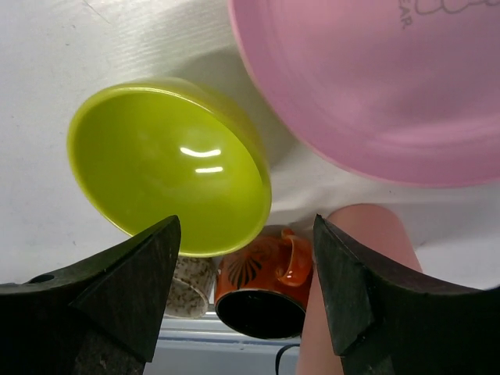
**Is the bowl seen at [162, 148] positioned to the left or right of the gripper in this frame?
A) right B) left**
B

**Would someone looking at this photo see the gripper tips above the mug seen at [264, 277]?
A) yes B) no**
A

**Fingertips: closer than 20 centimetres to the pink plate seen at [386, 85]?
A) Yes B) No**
A

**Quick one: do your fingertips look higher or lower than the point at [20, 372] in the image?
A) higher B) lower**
A

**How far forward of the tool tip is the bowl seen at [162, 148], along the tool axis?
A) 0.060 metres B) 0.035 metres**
A

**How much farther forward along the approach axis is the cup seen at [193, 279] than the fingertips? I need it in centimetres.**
2.3 centimetres

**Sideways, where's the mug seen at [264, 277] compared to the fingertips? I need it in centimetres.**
right 1.1 centimetres

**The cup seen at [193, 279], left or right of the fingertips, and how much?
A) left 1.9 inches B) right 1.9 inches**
A

